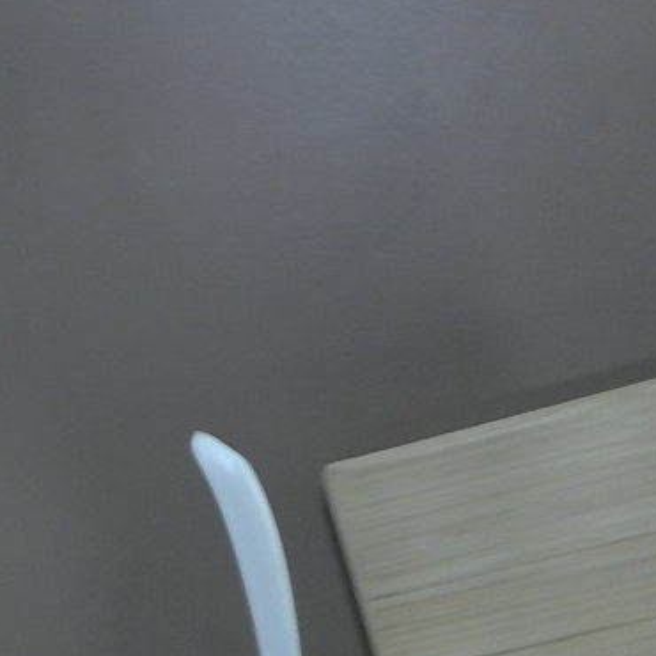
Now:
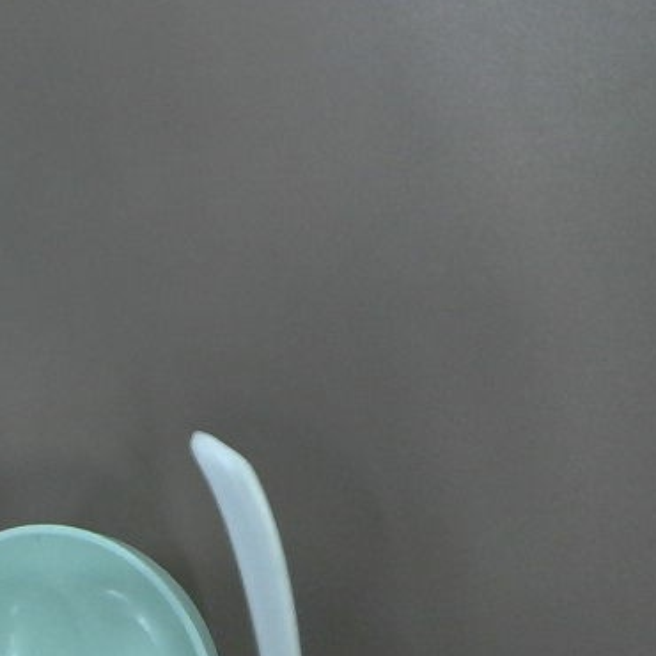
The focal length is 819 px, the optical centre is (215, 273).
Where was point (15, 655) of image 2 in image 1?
out of view
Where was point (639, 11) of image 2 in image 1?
[247, 23]
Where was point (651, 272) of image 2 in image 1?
[239, 313]
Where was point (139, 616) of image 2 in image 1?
out of view
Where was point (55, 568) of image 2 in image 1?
out of view
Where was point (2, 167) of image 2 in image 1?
out of view
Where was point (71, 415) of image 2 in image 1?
out of view
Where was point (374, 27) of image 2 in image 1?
out of view
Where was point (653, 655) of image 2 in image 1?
out of view
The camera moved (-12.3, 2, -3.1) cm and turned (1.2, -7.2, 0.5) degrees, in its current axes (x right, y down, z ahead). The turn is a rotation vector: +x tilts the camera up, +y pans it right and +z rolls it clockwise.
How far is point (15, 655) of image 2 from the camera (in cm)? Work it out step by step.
Same point in image 1: out of view, so can't triangulate
Depth: about 34.9 cm
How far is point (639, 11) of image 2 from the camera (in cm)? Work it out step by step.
Same point in image 1: (247, 23)
Lens distortion: small
Corrected for the turn = (247, 23) rotated by (-1.2, 7.2, -0.5) degrees = (348, 38)
Shift in x = 348 - 639 = -291 px
Pixels from centre = 348 - 215 = 133 px
Depth = (focal length * move right - pixels from centre * move ahead) / shift = (819 * (-12.3) - 133 * (-3.1)) / (-291) = (-10073.7 - (-412.3)) / (-291) = -9661.4 / (-291) = 33.2 cm
